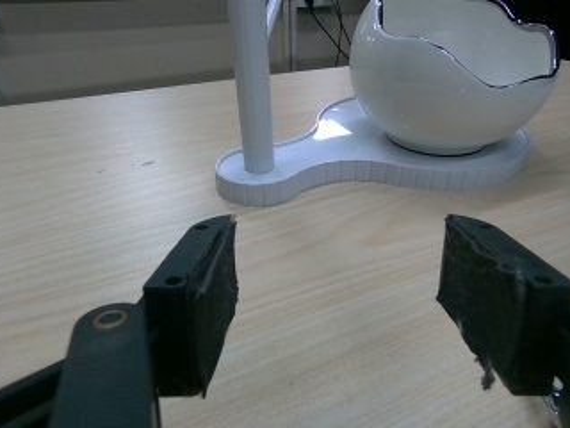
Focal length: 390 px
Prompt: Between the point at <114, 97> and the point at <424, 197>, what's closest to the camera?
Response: the point at <424, 197>

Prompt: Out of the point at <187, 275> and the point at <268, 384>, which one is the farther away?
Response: the point at <268, 384>

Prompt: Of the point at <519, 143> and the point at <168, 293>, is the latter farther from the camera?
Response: no

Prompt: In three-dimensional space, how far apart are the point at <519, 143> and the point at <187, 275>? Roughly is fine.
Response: 11 in

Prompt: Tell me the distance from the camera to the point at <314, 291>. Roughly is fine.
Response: 7 in

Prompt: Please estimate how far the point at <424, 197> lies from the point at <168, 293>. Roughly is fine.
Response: 8 in

